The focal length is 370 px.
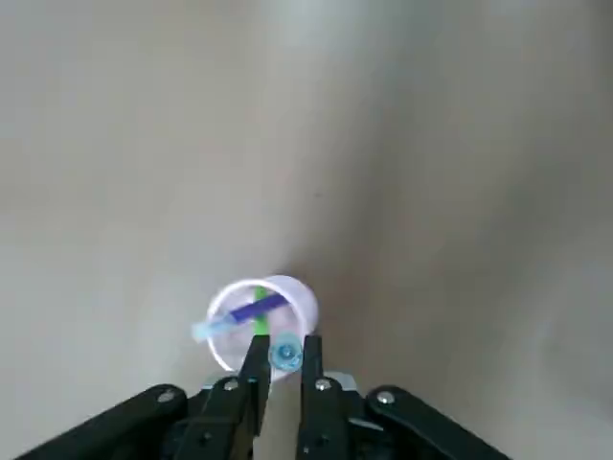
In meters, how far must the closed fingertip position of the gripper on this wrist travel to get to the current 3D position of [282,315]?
0.23

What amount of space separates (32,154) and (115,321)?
24.2 cm

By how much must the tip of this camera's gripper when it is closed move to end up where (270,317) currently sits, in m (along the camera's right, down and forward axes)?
(-0.030, 0.033, 0.222)

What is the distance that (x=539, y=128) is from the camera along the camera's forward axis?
38.1 centimetres

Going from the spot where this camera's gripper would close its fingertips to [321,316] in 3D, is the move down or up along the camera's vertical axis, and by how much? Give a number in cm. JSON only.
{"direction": "down", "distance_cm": 4.0}

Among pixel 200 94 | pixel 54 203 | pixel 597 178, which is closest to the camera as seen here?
pixel 597 178

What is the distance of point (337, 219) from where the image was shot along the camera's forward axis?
0.41 m

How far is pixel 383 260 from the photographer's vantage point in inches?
15.94

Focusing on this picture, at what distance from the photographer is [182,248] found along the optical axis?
0.44m

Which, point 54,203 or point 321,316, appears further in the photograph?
point 54,203

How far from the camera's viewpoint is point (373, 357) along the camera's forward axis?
405 millimetres

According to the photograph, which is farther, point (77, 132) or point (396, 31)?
point (77, 132)

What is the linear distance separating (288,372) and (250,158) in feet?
1.05

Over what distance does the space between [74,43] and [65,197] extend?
197mm

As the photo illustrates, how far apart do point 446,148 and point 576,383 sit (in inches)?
10.79

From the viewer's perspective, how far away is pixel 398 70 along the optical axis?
1.326 feet

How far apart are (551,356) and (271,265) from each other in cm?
30.8

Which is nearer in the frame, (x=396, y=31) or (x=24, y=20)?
(x=396, y=31)

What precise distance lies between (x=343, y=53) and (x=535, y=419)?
440 millimetres

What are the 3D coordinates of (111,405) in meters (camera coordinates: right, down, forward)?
(-0.241, 0.209, 0.451)

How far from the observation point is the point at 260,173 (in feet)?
1.40

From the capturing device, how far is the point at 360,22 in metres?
0.41

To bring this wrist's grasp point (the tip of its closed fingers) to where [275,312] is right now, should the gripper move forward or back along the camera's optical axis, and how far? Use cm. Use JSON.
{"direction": "forward", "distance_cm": 22.6}

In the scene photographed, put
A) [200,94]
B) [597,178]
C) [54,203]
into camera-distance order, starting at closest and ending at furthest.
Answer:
[597,178] < [200,94] < [54,203]

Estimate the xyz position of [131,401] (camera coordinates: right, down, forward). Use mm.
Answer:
(-48, 46, 101)

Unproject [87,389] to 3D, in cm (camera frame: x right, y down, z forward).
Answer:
(-27.4, 19.2, 45.7)

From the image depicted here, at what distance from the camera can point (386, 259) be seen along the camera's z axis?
404 millimetres
